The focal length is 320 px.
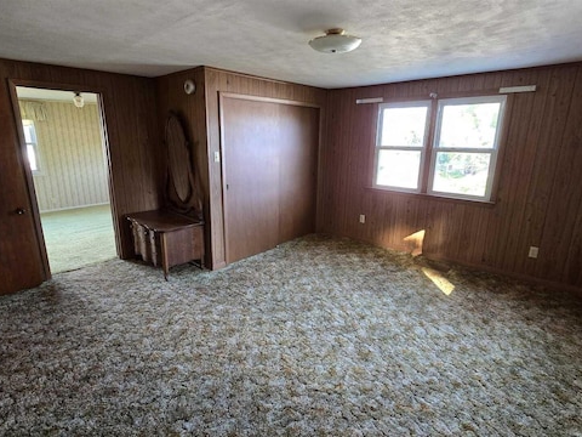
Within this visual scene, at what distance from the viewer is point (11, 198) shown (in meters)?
3.05

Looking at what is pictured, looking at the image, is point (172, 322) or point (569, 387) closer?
point (569, 387)

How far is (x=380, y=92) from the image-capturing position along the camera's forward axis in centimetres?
446

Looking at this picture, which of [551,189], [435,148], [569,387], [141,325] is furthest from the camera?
[435,148]

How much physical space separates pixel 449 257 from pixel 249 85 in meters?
3.28

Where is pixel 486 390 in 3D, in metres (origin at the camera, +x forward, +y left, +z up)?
(2.10, -1.23, -1.08)

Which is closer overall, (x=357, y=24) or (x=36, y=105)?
(x=357, y=24)

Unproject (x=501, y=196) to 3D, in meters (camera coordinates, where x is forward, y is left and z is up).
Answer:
(3.76, -2.35, 0.25)

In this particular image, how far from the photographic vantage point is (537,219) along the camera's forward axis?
358cm

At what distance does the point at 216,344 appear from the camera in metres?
2.46

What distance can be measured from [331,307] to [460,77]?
2.99m

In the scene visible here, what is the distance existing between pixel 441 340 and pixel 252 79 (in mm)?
3326

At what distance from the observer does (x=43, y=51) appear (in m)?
2.64

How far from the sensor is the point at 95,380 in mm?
2032

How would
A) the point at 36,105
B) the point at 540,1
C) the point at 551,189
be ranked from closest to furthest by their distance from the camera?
the point at 540,1
the point at 551,189
the point at 36,105

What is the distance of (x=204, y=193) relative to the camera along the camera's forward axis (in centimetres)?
369

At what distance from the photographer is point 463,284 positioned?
359 centimetres

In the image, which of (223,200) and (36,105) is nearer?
(223,200)

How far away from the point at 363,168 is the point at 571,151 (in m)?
2.27

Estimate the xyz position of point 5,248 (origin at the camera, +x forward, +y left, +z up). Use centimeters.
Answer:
(307, 286, -30)

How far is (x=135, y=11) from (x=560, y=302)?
4245 millimetres

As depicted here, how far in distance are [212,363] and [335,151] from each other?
3.74 meters

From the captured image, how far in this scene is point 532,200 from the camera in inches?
141
